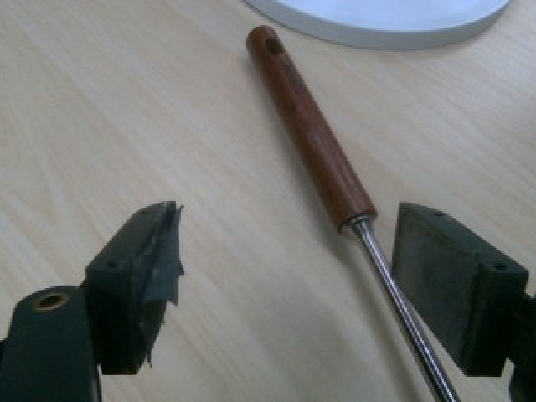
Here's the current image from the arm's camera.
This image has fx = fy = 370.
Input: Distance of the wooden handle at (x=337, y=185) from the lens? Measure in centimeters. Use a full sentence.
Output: The wooden handle at (x=337, y=185) has a depth from the camera of 14.0 cm.
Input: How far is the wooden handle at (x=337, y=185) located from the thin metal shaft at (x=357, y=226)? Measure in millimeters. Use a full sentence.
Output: From the wooden handle at (x=337, y=185) to the thin metal shaft at (x=357, y=226) it is 18 mm.
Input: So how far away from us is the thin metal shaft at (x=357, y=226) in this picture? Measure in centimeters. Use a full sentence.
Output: Relative to the camera, the thin metal shaft at (x=357, y=226) sits at a depth of 13.4 cm.
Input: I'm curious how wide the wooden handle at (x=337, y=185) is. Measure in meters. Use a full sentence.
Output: To fit around the wooden handle at (x=337, y=185), the fingers should spread 0.017 m.
